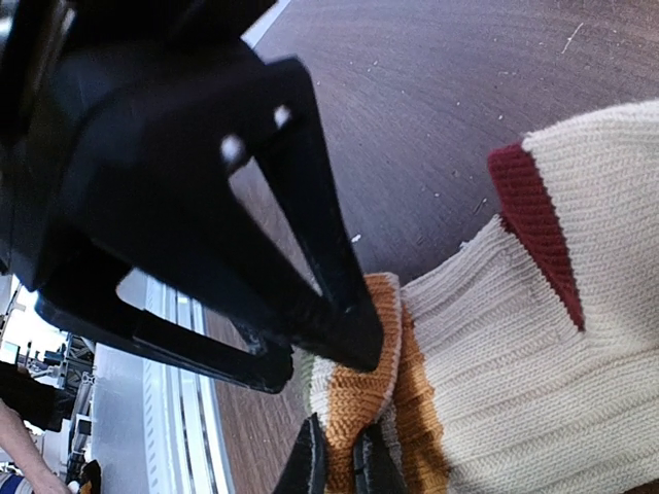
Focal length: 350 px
Input: Which is the more distant of the surface at (41, 288) and the surface at (411, 298)?
Options: the surface at (411, 298) | the surface at (41, 288)
Output: the surface at (411, 298)
Input: Can you tell how far the surface at (553, 53) is from the camera?
Options: 2.5 centimeters | 5.7 centimeters | 8.7 centimeters | 3.8 centimeters
Output: 8.7 centimeters
Input: Please estimate how far the surface at (158, 466) lies from the surface at (201, 427).
Options: 8.1 centimeters | 2.5 centimeters | 4.5 centimeters
Output: 8.1 centimeters
Input: Compare the surface at (382, 457) with the surface at (158, 466): which one is closer to the camera?
Options: the surface at (158, 466) | the surface at (382, 457)
Output: the surface at (382, 457)
Input: Which is farther from the spot the photo was taken from, the surface at (201, 427) or the surface at (528, 425)?
Options: the surface at (528, 425) | the surface at (201, 427)
Output: the surface at (201, 427)
Input: Distance from the surface at (528, 425) to the surface at (411, 298)?
Options: 3.0 centimeters | 1.8 centimeters | 1.1 centimeters | 5.0 centimeters
Output: 5.0 centimeters
